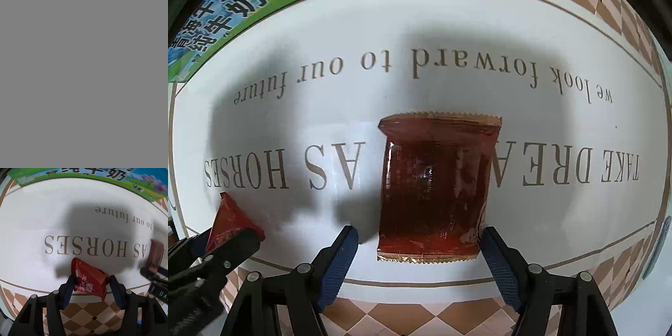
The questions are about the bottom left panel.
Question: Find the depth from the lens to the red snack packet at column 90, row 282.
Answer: ~9.6 centimeters

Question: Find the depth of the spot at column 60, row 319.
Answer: ~4.3 centimeters

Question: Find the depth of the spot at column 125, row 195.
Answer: ~9.7 centimeters

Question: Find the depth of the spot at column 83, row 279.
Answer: ~9.8 centimeters

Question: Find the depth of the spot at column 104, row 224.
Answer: ~10.1 centimeters

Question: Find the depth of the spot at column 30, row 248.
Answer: ~9.5 centimeters

